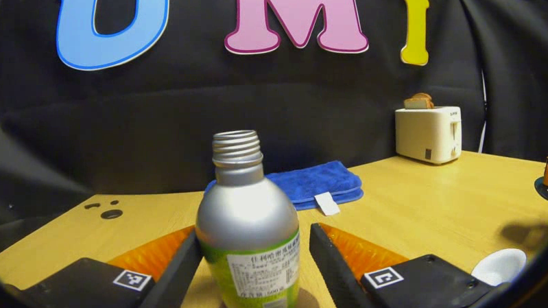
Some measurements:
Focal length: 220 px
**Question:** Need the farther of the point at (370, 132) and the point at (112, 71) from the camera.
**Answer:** The point at (370, 132).

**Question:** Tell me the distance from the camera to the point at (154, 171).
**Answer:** Approximately 17.8 inches.

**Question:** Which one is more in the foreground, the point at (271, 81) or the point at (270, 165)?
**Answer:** The point at (271, 81).

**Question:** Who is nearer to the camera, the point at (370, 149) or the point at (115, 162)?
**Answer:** The point at (115, 162).

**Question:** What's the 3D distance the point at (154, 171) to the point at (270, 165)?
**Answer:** Approximately 10.8 inches.

